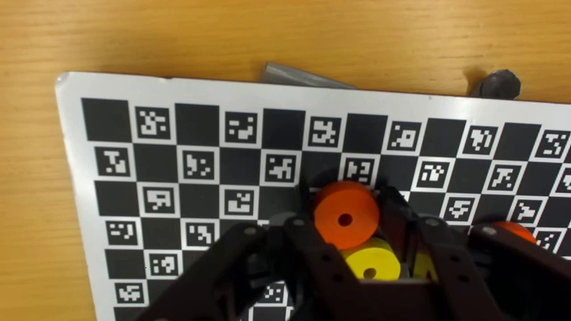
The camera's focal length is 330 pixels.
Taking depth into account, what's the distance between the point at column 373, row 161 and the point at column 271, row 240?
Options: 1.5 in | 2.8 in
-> 2.8 in
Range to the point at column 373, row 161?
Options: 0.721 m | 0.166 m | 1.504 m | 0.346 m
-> 0.166 m
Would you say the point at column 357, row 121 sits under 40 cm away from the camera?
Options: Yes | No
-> Yes
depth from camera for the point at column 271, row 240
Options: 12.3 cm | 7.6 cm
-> 12.3 cm
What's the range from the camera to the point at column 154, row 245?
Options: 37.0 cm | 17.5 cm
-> 17.5 cm
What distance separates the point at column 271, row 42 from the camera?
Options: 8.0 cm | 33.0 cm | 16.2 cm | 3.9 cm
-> 16.2 cm
